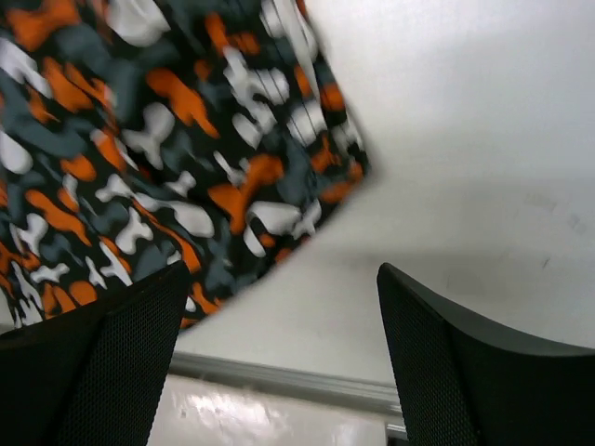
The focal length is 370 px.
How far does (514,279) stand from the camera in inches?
8.20

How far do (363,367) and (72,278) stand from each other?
0.288 meters

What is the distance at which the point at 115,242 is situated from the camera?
1.017 ft

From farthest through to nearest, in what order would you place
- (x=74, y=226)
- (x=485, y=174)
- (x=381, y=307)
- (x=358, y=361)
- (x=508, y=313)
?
(x=74, y=226) > (x=358, y=361) > (x=508, y=313) > (x=485, y=174) > (x=381, y=307)

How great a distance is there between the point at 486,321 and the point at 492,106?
0.445ft

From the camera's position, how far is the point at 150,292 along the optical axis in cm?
11.2

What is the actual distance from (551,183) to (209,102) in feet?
0.633

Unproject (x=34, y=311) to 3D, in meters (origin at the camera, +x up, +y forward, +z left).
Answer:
(-0.101, 0.436, 0.319)

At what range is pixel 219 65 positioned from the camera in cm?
21.1

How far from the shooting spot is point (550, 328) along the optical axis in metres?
0.211

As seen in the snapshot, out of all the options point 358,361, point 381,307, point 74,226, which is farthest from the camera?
point 74,226

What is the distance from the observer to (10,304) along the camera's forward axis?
0.452 meters

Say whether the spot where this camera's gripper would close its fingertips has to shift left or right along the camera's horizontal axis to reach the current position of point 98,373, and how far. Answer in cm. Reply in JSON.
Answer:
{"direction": "left", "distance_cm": 4.0}

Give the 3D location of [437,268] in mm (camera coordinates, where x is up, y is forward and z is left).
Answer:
(-25, 224, -86)

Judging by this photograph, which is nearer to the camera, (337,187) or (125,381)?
(125,381)

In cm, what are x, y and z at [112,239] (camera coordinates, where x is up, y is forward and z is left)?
(-0.9, 31.0, 15.9)

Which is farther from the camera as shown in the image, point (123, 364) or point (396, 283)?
point (396, 283)

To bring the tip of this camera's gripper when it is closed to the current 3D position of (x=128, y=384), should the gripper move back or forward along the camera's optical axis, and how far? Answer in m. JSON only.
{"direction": "back", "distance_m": 0.051}

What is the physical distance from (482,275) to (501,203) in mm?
46

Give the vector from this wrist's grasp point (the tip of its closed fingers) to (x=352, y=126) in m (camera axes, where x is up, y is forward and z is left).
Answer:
(0.076, 0.062, -0.038)

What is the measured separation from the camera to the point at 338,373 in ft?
0.941

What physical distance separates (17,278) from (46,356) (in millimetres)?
456

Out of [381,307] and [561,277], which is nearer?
[381,307]

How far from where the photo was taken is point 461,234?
0.211 m

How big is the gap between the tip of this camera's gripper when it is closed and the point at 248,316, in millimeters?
166

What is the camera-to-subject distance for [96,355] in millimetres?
82

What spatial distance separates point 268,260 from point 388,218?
8.7 cm
